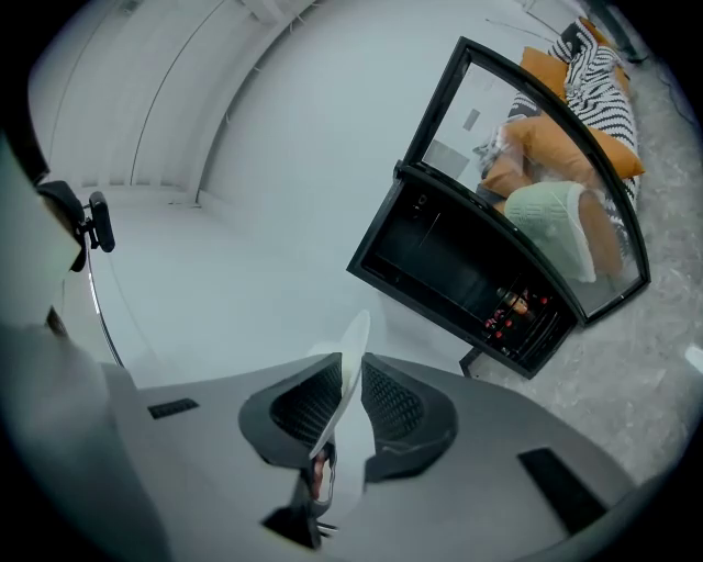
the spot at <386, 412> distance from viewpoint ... 7.7 centimeters
